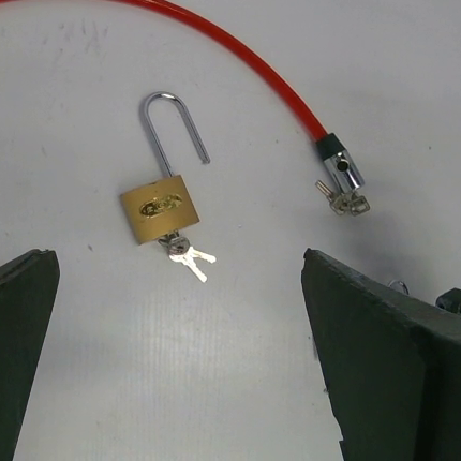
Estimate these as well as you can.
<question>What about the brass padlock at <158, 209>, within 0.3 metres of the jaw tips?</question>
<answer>yes</answer>
